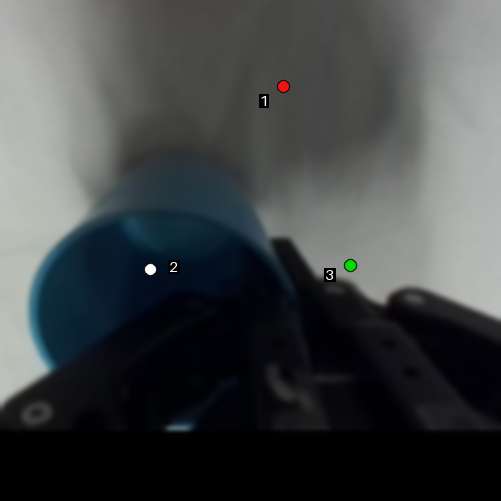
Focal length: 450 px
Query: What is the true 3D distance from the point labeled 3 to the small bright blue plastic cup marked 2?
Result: 9.6 cm.
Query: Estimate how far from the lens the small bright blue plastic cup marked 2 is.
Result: 19.3 cm.
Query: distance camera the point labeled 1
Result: 18.1 cm.
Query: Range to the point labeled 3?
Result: 22.5 cm.
